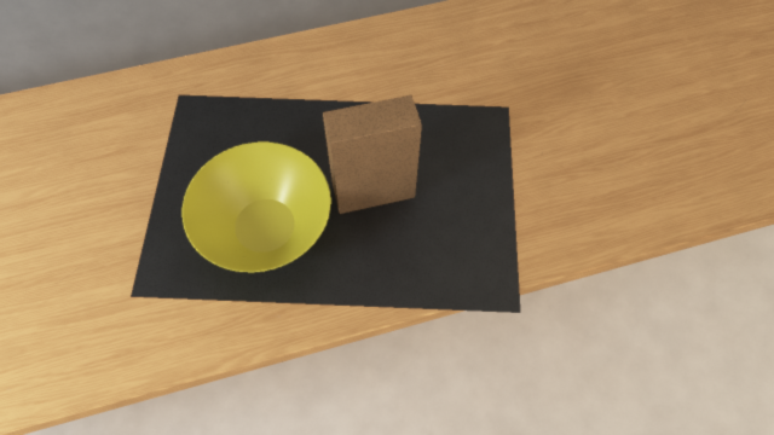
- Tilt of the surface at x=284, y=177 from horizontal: 47°
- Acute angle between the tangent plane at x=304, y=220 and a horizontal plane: 44°
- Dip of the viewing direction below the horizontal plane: 63°
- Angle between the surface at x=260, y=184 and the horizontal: 44°
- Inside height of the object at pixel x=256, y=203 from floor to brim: 0.062 metres
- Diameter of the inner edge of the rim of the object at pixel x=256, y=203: 0.186 metres
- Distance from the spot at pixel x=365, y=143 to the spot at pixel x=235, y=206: 0.236 metres
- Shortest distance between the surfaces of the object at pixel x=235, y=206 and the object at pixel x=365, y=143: 0.009 metres
